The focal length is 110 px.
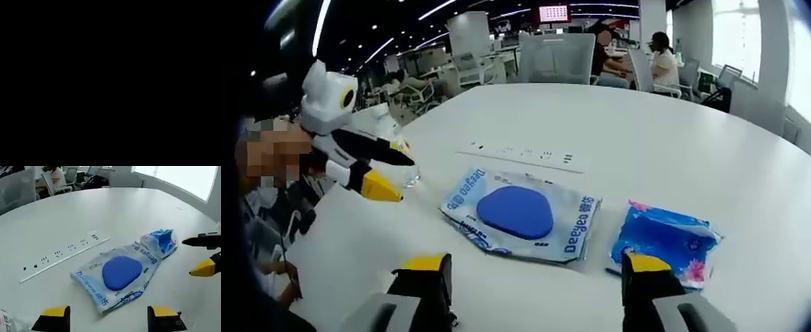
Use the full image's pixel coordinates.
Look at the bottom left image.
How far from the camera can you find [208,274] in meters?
0.131

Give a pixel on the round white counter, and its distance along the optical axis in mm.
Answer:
(125,216), 516 mm

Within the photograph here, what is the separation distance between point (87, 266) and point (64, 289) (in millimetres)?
75

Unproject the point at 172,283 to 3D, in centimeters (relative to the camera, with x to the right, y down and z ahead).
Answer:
(16.6, 9.2, 26.8)

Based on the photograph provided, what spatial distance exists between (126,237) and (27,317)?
1.224 feet

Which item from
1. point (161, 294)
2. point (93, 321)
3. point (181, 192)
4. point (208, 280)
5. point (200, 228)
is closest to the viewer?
point (93, 321)

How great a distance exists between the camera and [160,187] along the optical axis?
1.952 m

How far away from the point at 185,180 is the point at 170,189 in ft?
1.209

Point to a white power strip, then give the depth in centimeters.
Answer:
(64, 256), 30.3 centimeters

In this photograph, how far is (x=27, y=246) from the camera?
0.312 m

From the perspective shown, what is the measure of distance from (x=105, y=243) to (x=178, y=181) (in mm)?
2229

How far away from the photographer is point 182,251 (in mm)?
376

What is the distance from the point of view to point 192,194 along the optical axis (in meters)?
1.528

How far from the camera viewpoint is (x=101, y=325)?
0.183 m

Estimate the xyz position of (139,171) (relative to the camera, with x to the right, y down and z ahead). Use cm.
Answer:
(65.0, -181.1, 218.1)

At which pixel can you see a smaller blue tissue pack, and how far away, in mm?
[161,240], 349 mm

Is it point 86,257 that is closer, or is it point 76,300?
point 76,300

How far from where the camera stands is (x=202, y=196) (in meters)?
1.382

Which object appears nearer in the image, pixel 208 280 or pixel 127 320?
pixel 127 320

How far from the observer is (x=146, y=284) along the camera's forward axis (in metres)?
0.256
